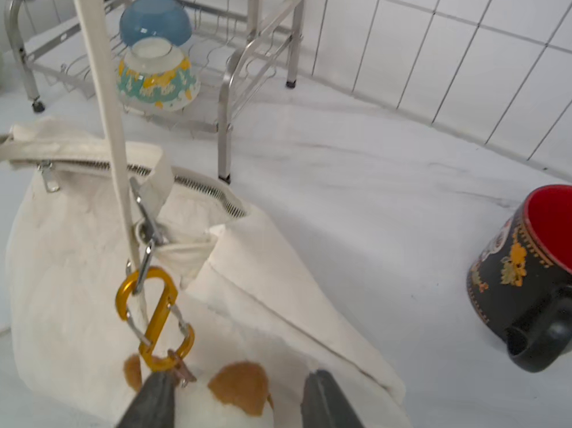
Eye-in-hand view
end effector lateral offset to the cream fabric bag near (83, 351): left: 10cm
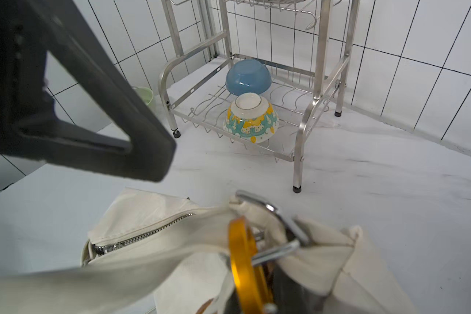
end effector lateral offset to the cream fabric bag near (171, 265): left: 4cm
